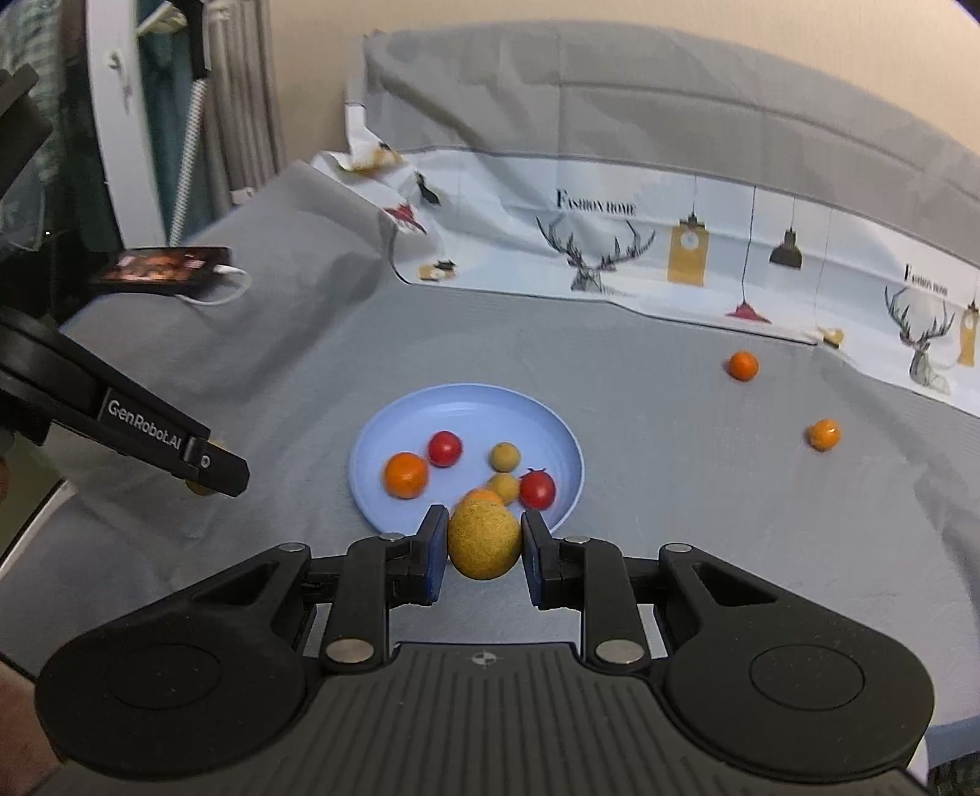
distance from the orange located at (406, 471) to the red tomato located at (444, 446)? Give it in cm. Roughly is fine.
About 4cm
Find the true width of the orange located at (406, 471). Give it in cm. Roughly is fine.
About 4cm
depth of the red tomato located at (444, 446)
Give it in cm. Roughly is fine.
About 39cm
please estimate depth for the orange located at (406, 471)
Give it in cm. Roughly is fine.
About 36cm
